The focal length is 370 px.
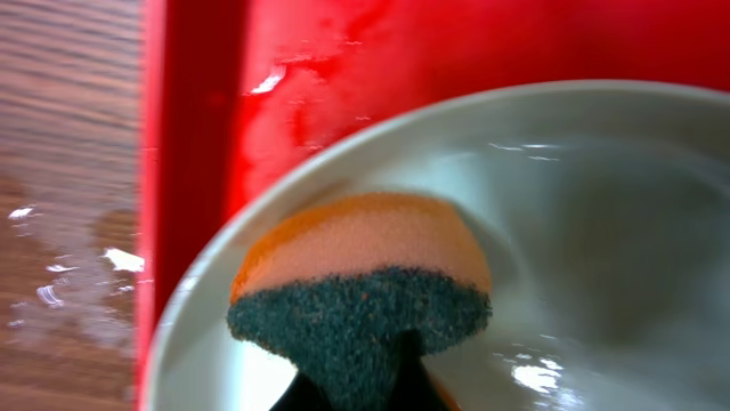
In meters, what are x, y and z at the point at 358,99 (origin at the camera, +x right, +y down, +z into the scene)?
(-0.002, -0.025, 0.086)

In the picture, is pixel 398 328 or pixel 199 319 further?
pixel 199 319

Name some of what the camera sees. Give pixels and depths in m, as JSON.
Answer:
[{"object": "sponge", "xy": [361, 257], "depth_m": 0.076}]

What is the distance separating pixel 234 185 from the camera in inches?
3.67

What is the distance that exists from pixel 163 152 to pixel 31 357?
0.295ft

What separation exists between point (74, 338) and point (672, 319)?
17.3 centimetres

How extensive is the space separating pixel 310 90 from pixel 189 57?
1.08 inches

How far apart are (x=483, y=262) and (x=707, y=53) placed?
6.5cm

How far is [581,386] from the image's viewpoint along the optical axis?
10.5cm

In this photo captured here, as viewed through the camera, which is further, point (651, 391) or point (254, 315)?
point (651, 391)

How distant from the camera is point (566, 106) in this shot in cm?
8.2

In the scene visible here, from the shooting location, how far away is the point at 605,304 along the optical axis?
0.323ft

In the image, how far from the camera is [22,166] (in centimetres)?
9.7

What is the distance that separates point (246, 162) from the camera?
9.1cm

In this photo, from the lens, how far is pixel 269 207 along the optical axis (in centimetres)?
8.7

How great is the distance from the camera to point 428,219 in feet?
0.274

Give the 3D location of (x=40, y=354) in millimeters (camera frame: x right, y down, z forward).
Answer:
(-102, 46, 115)

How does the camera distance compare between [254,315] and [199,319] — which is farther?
[199,319]
